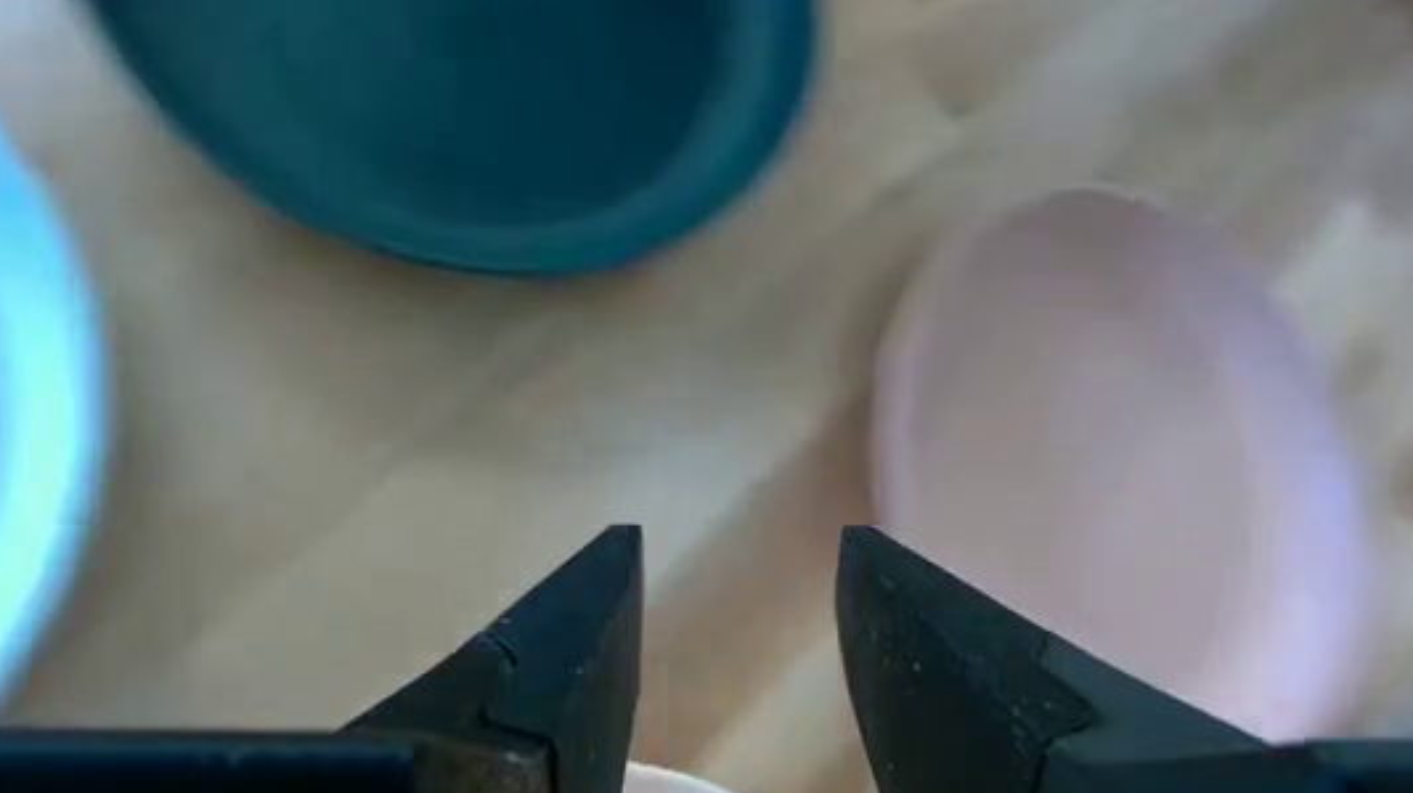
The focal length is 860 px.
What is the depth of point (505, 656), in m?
0.070
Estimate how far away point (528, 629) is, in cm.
7.5
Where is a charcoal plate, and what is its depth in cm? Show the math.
Pixel: (459, 75)
Endpoints: (155, 103), (801, 103)
Span in the image = 801 - 155 = 646 px
True span ≈ 16.7 cm
Depth = focal length × true span / span in the image = 860 × 16.7 / 646 = 22.2 cm
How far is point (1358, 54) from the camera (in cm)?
40.8
